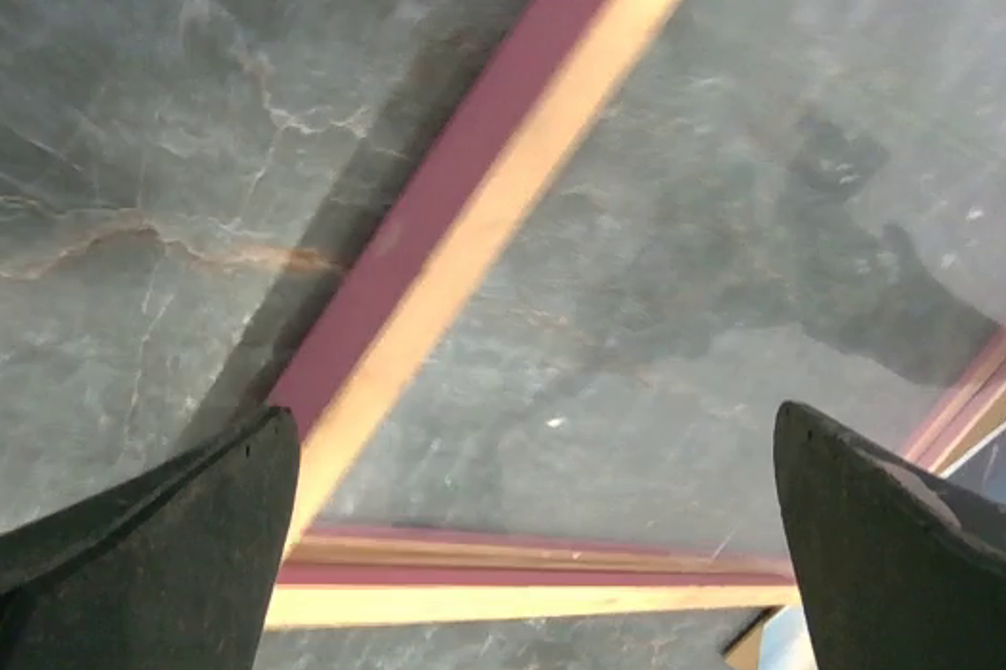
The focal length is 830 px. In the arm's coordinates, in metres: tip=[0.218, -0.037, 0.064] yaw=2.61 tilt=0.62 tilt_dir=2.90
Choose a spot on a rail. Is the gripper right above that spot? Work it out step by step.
Rail: at (483, 220)
Spot straight below the gripper: (396, 274)
Gap right in the image ≈ 0.022 m
Gap up in the image ≈ 0.007 m
Image right, in the arm's axes = (cos(yaw), sin(yaw)) = (cos(2.61), sin(2.61)) = (-0.862, 0.507)
Image up, in the arm's axes = (-sin(yaw), cos(yaw)) = (-0.507, -0.862)
Move = gap right × image right + gap up × image up = 0.022 × (-0.862, 0.507) + 0.007 × (-0.507, -0.862) = (-0.023, 0.005) m
New position = tip + move = (0.218, -0.037) + (-0.023, 0.005) = (0.195, -0.032) m
Length of the move = √((-0.023)² + 0.005²) = 0.024 m
Lined up (within 0.02 m)? 0.024 ≥ 0.02, so no
